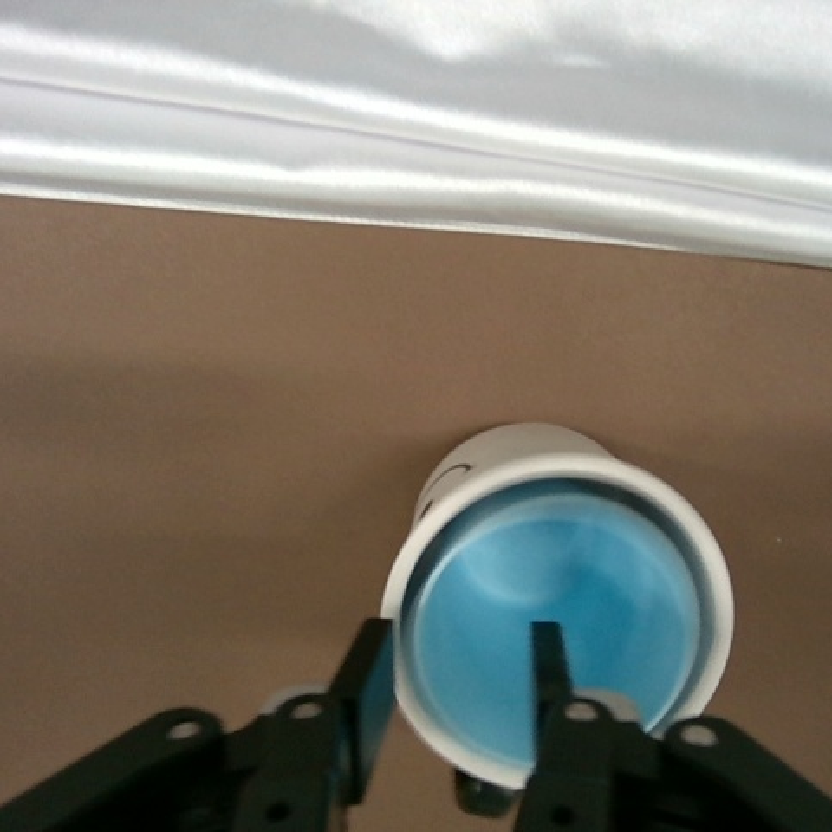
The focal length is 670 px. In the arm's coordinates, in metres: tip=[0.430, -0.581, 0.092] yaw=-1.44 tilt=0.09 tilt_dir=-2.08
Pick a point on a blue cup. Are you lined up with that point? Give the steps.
Blue cup: pixel (548, 591)
Where the gripper would land: (460, 654)
Error right in the picture ≈ 0.026 m
Error up in the picture ≈ 0.009 m
Picture right, in the arm's axes = (cos(yaw), sin(yaw)) = (cos(-1.44), sin(-1.44)) = (0.130, -0.991)
Picture up, in the arm's axes = (-sin(yaw), cos(yaw)) = (0.991, 0.130)
Move = error right * picture right + error up * picture up = 0.026 * (0.130, -0.991) + 0.009 * (0.991, 0.130) = (0.012, -0.025) m
New position = tip + move = (0.430, -0.581) + (0.012, -0.025) = (0.442, -0.606) m
Length of the move = sqrt(0.012^2 + (-0.025)^2) = 0.028 m
Lined up (within 0.02 m)? 0.028 >= 0.02, so no
